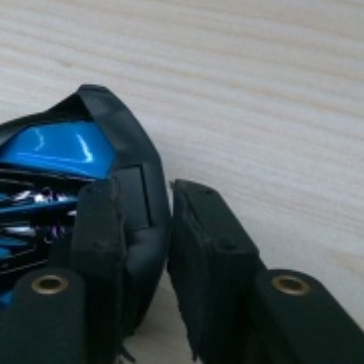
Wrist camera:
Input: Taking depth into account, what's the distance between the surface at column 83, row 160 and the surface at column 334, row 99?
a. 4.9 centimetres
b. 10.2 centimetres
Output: b.
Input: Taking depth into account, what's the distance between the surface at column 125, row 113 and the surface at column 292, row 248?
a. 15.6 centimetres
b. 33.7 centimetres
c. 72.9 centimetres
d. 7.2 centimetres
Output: d.
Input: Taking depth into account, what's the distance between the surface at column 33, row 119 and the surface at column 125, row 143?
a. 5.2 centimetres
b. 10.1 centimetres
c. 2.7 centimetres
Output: c.
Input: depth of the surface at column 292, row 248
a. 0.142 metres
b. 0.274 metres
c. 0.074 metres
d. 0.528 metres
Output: a.
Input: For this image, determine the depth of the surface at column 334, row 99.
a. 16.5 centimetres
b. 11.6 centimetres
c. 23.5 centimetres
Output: a.
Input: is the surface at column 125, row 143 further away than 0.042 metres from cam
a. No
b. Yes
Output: b.
